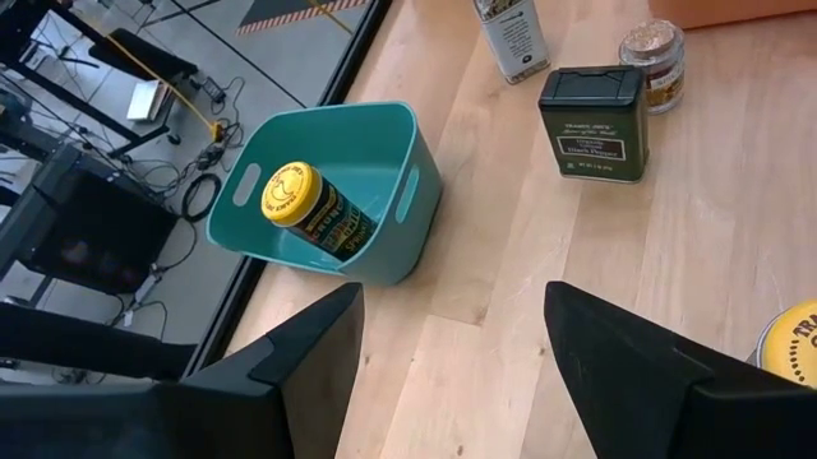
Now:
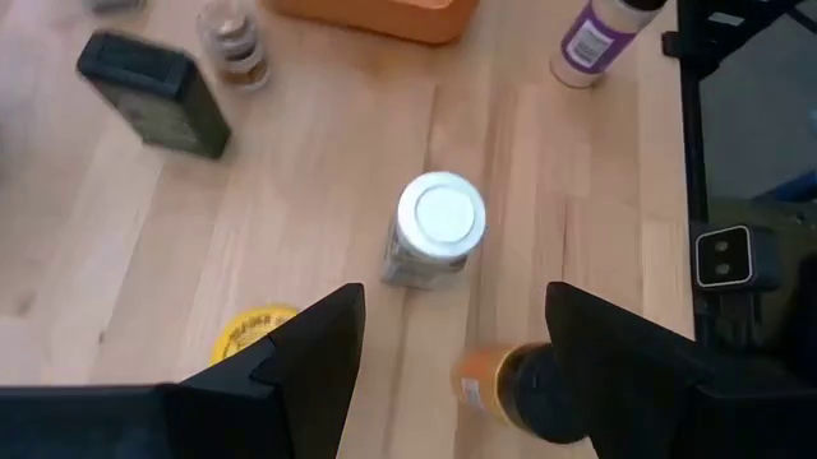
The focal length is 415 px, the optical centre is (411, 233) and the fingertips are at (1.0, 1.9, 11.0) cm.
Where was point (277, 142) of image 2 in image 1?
[704, 154]
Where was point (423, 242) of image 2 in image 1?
out of view
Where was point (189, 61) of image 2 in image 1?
[640, 73]
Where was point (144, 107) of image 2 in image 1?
[583, 131]
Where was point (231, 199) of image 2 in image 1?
[658, 217]
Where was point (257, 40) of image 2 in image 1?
[681, 53]
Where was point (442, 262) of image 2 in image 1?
out of view
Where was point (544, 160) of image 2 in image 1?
out of view
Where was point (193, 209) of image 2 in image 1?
[618, 230]
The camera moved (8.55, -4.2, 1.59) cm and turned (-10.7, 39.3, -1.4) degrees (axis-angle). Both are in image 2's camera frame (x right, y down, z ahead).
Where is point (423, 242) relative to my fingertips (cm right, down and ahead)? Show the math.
In image 1: out of view, so can't triangulate
Depth by eye ≈ 19.7 cm
Right of the camera = (x − centre x) × depth / focal length = (423 − 411) × 19.7 / 415 = 0.6 cm
Down from the camera = (y − centre y) × depth / focal length = (242 − 233) × 19.7 / 415 = 0.4 cm
From the fingertips = (right, down, depth) − fingertips = (0.6, 0.4, 19.7) − (1.0, 1.9, 11.0) = (-0.4, -1.5, 8.7) cm
Would closing now pinch that exact spot? no
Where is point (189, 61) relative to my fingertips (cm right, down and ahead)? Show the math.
In image 1: (640, 73)
Lens distortion: small
Without the rotation = (640, 73) rotated by (10.7, -39.3, 1.4) degrees = (344, 2)
Parallax in x = 344 − 189 = 155 px
Pixels from centre = 344 − 411 = -67 px
Depth = (focal length × move right − pixels from centre × move ahead) / parallax = (415 × 8.55 − (-67) × 1.59) / 155 = (3548.25 − (-106.53)) / 155 = 3654.78 / 155 = 23.6 cm
Right of the camera ≈ -12.8 cm
Down from the camera ≈ -9.9 cm
From the fingertips = (right, down, depth) − fingertips = (-12.8, -9.9, 23.6) − (1.0, 1.9, 11.0) = (-13.8, -11.8, 12.6) cm
Would closing now pinch that exact spot? no
